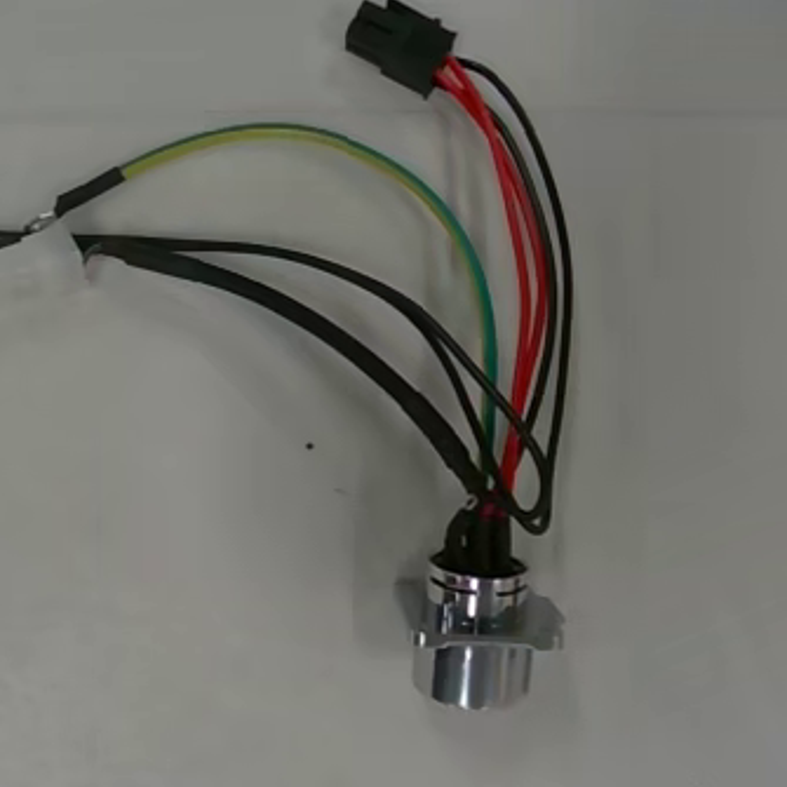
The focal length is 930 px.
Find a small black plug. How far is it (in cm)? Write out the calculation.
Pixel: (400, 41)
Edges: (353, 20), (444, 65)
Apparent span = sqrt((444 - 353)^2 + (65 - 20)^2) = 102 px
Real span ≈ 2.5 cm
Depth = focal length * real span / apparent span = 930 * 2.5 / 102 = 22.8 cm
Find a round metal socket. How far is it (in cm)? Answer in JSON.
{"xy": [482, 642], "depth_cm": 19.4}
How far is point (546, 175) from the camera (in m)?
0.226
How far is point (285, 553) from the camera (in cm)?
21.9
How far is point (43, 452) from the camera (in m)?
0.221
